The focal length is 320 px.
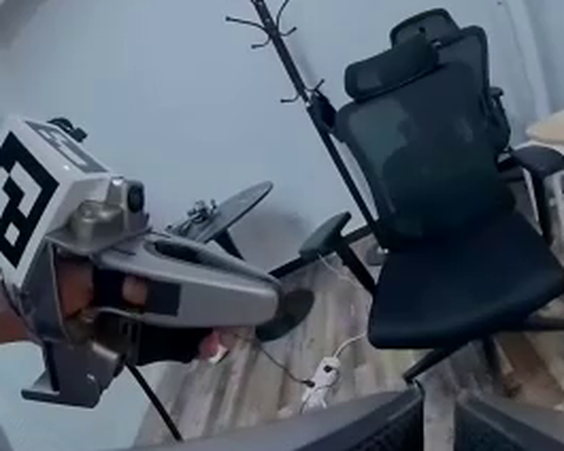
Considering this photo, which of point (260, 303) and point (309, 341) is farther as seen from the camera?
point (309, 341)

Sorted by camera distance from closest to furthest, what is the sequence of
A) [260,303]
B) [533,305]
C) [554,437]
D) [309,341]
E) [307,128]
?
[554,437] < [260,303] < [533,305] < [309,341] < [307,128]

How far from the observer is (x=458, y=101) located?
913 mm

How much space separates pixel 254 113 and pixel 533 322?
5.891 ft

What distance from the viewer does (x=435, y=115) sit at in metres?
0.953

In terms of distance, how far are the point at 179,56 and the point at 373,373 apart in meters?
1.988

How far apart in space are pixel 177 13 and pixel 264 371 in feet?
6.629

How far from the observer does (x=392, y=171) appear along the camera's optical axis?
1038 mm

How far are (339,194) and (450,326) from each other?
1512 millimetres

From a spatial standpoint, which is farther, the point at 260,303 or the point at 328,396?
the point at 328,396

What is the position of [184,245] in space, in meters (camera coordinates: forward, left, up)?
(0.257, 0.072, -0.014)

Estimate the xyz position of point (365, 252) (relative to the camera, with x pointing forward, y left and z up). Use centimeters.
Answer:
(204.0, -51.6, -17.0)

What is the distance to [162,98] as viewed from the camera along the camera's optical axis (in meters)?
2.059

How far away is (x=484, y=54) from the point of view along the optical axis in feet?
3.697

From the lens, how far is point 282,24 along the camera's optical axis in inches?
67.69

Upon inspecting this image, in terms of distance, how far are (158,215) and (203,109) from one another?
777 mm

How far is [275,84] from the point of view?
186.4 centimetres

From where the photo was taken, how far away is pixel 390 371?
114.7 cm

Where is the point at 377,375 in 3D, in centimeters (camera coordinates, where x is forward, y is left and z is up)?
(117.0, -33.7, -59.6)

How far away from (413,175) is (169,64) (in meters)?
1.682

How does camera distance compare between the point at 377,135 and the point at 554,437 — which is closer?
the point at 554,437

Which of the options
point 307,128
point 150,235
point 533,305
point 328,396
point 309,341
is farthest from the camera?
point 307,128

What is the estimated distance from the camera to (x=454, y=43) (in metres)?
1.132
